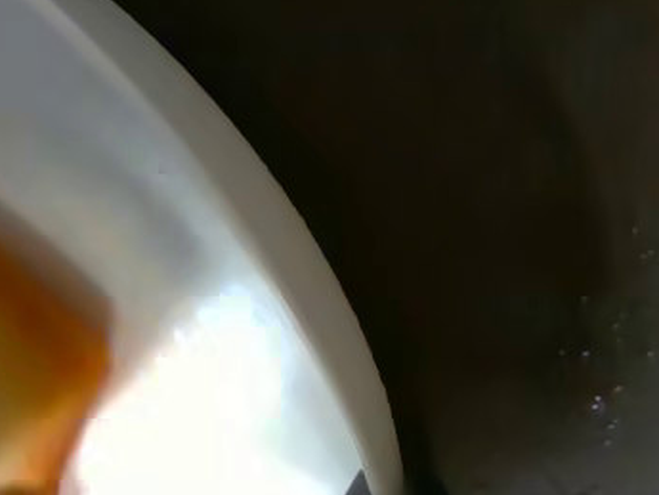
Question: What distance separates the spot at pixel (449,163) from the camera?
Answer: roughly 2.9 in

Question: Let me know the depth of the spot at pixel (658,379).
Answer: roughly 2.9 in

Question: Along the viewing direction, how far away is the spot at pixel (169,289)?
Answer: roughly 4.0 in

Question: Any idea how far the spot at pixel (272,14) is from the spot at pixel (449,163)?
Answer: roughly 1.1 in

